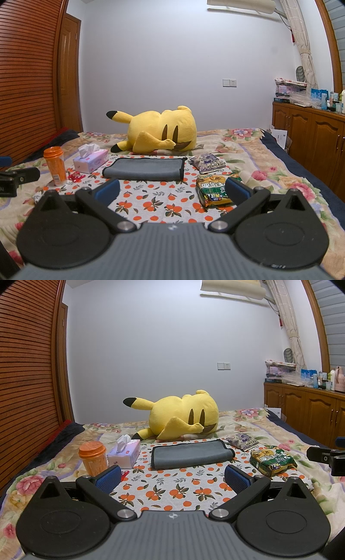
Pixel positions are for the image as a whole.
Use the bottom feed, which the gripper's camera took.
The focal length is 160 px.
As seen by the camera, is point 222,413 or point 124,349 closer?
point 222,413

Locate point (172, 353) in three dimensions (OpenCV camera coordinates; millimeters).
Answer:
(-19, -871, 1694)

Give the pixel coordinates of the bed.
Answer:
(286, 431)

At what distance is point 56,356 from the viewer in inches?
29.12

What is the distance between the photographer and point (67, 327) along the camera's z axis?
4.720 feet

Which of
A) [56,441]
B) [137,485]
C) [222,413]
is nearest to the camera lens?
[137,485]

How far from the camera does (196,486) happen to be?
42.1 cm

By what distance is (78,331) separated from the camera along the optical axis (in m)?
1.49

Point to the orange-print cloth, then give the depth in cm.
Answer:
[172, 486], 43.0 cm

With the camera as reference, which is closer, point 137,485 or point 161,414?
point 137,485

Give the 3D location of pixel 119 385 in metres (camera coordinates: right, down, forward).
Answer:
(-0.641, -0.509, 1.763)

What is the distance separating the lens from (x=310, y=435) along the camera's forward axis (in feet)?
3.60

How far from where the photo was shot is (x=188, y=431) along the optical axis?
77.2 cm

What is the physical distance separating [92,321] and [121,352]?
63.5cm

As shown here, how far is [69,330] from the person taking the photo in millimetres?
1462

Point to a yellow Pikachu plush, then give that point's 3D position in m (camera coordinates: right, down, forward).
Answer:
(183, 415), at (0.048, -0.070, 0.813)

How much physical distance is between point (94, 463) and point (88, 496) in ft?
1.17

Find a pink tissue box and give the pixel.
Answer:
[125, 455]

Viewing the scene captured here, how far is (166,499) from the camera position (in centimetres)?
37.9

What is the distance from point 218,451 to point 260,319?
83.33 inches

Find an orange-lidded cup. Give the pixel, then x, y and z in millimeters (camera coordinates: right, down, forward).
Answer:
(92,458), at (-210, 76, 374)

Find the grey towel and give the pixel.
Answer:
[191, 455]

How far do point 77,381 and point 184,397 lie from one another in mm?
1566
